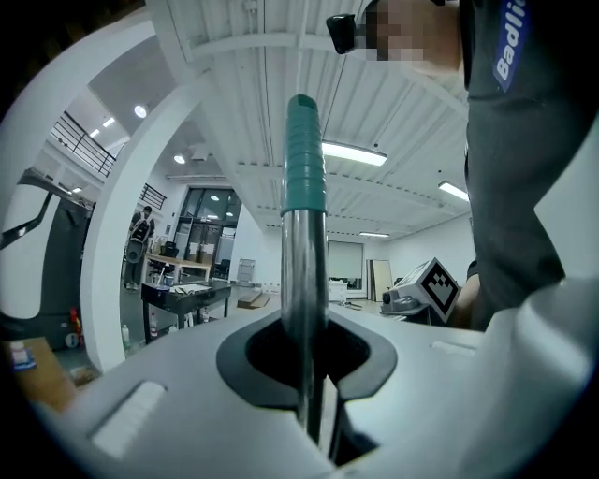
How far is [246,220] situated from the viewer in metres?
6.099

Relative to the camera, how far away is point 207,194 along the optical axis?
6.344 metres

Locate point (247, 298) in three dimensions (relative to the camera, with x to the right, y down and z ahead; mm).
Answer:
(-1560, 1861, 3728)

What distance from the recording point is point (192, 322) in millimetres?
1120

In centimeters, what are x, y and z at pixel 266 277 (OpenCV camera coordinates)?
(-145.3, 176.3, 558.9)

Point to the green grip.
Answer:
[304, 153]

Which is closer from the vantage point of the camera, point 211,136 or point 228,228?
point 211,136

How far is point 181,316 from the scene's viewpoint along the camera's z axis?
2.585 feet

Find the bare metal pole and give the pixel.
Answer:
(304,281)

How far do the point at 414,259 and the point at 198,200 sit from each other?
9.983 m

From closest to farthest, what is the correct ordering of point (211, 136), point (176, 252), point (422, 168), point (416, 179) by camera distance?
1. point (211, 136)
2. point (422, 168)
3. point (416, 179)
4. point (176, 252)

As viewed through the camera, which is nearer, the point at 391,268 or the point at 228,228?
the point at 391,268

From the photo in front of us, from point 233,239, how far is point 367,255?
613.2 cm

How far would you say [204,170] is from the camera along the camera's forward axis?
220.27 inches

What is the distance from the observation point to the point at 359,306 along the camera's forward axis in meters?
4.169

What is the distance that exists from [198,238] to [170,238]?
4.546ft

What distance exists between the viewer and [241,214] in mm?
6125

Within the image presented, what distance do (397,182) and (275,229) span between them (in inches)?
195.00

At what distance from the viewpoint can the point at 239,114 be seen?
1.356 meters
